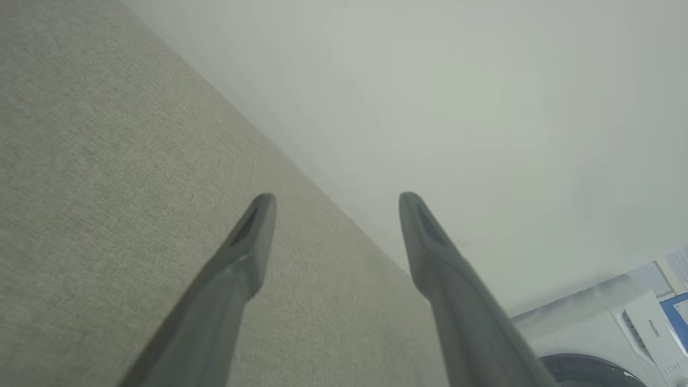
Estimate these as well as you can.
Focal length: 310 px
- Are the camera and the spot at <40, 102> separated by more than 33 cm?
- No
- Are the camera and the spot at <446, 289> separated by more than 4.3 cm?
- Yes
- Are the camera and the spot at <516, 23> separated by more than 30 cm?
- Yes
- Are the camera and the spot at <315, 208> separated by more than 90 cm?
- No
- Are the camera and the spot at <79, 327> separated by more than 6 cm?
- Yes
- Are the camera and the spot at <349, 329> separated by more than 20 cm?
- Yes
